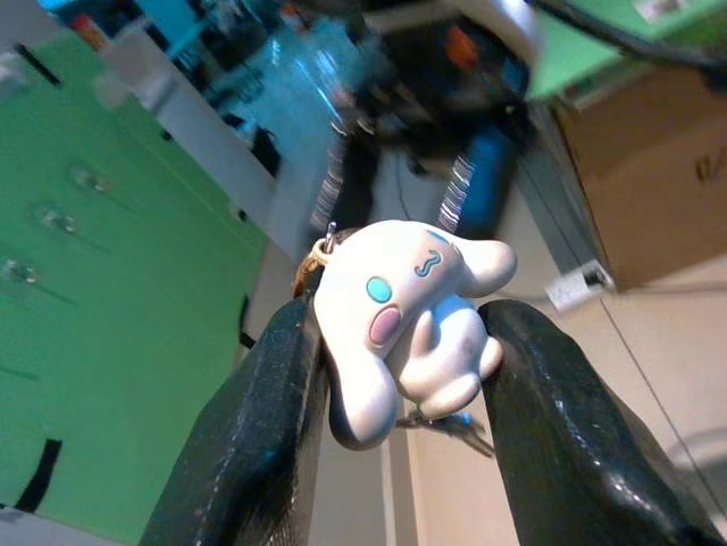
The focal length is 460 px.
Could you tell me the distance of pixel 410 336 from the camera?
0.084m

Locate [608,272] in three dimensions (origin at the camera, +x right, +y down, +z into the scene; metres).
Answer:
(0.485, -0.005, 0.933)

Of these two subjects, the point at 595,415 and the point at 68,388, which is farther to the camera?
the point at 68,388

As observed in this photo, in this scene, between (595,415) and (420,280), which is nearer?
(595,415)

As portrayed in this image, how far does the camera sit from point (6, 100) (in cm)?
52.1

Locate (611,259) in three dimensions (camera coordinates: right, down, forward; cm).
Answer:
(47.2, -3.0, 89.4)

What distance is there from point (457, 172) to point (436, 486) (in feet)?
2.889

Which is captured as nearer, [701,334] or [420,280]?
[420,280]

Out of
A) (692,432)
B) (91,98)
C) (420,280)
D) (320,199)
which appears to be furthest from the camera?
(692,432)

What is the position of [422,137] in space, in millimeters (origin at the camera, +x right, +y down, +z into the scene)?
(18, -47, 157)

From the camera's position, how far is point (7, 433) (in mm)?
385

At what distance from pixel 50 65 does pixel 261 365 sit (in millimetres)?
722

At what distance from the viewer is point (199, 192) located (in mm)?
770

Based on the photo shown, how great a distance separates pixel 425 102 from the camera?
0.144m

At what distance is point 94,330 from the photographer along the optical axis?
1.618ft

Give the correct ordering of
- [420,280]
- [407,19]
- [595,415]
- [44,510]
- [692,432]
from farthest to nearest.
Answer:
1. [692,432]
2. [44,510]
3. [407,19]
4. [420,280]
5. [595,415]

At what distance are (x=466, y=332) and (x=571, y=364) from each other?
20 mm

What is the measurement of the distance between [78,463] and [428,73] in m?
0.465

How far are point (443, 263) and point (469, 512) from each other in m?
0.881

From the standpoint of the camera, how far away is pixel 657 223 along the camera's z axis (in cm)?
84.7

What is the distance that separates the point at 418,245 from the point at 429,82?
0.240 ft

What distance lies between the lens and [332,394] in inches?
3.26

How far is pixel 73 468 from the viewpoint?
0.418 m
